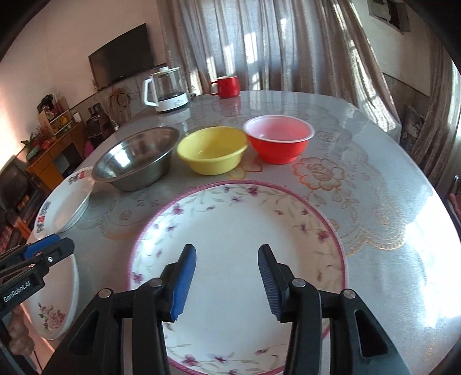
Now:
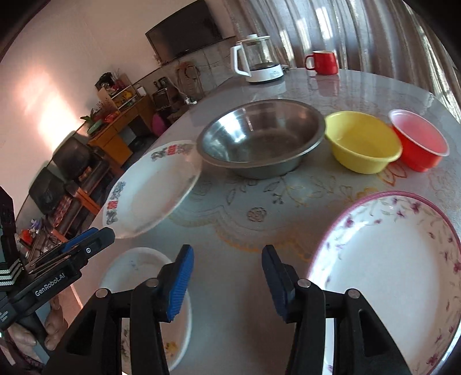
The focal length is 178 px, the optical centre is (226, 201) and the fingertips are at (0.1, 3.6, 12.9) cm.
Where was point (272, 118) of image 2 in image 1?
[146, 144]
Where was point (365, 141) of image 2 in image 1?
[225, 149]
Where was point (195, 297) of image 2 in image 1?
[84, 277]
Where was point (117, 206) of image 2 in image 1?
[44, 220]
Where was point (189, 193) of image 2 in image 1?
[88, 206]
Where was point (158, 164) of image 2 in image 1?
[73, 187]
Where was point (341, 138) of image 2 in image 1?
[202, 151]
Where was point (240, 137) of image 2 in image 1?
[126, 162]
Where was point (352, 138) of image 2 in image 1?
[213, 149]
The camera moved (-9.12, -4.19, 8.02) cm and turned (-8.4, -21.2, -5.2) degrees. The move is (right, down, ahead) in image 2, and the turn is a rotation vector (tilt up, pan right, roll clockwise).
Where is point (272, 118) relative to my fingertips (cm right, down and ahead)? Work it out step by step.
In image 1: (146, 144)
Lens distortion: too large to triangulate
Depth by eye ≈ 25.1 cm
Right of the camera ≈ 7.2 cm
Down from the camera ≈ -13.1 cm
From the fingertips = (right, down, depth) - fingertips = (7.2, -13.1, 25.1) - (0.1, 3.6, 12.9) = (7.1, -16.7, 12.2) cm
Between the fingers? no
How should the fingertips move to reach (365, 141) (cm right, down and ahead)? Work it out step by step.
In image 1: (225, 149)
Lens distortion: too large to triangulate
Depth by eye ≈ 19.2 cm
Right of the camera ≈ 20.7 cm
Down from the camera ≈ -8.9 cm
From the fingertips = (right, down, depth) - fingertips = (20.7, -8.9, 19.2) - (0.1, 3.6, 12.9) = (20.6, -12.5, 6.3) cm
Between the fingers? no
